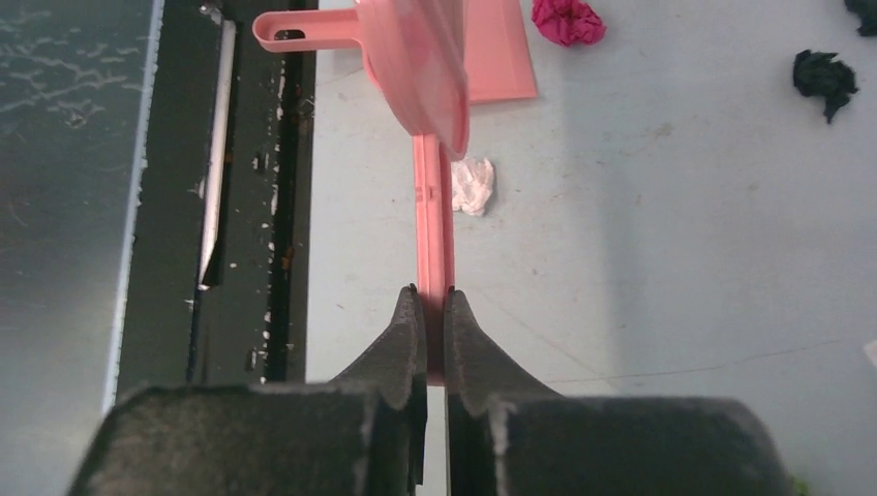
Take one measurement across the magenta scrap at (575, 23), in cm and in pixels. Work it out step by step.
True size ≈ 5.0 cm
Opposite edges: (534, 23), (603, 23)
Size in pixels = 603 - 534 = 69 px
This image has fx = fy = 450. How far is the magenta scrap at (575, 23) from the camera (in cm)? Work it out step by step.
Depth = focal length · true size / size in pixels = 450 · 5.0 / 69 = 32.6 cm
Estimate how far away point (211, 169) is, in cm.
36.0
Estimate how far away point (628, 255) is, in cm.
30.9
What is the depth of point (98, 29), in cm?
40.2
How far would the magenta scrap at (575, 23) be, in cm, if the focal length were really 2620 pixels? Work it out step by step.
Depth = focal length · true size / size in pixels = 2620 · 5.0 / 69 = 189.9 cm
